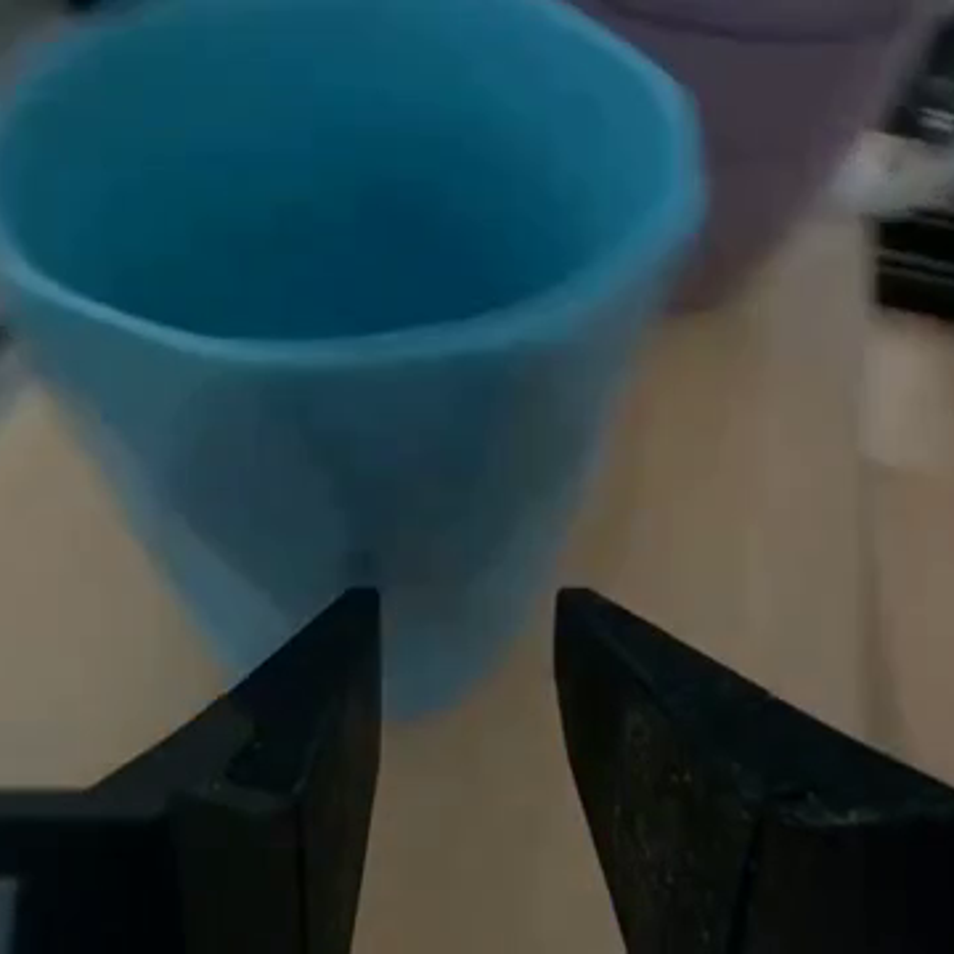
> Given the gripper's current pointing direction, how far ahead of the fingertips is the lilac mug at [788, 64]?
~9.0cm
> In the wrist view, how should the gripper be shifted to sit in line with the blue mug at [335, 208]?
left by 2.3cm / up by 5.0cm
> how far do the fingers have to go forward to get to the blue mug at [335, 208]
~6.8cm
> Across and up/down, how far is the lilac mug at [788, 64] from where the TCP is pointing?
right by 6.6cm / up by 7.6cm
